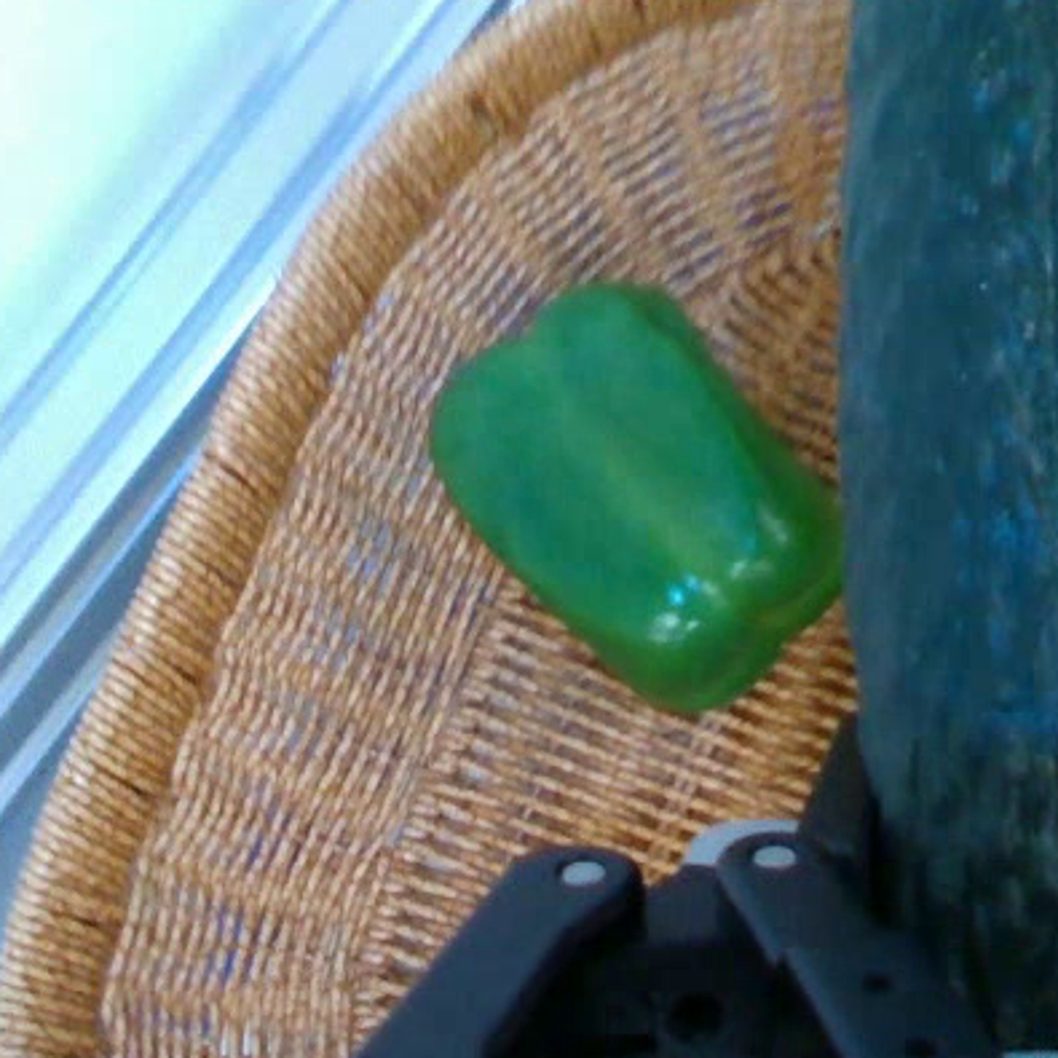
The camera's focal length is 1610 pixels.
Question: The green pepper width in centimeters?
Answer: 5.9 cm

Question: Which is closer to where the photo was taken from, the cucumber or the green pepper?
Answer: the cucumber

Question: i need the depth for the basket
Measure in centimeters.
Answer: 36.3 cm

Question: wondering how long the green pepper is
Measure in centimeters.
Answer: 8.6 cm

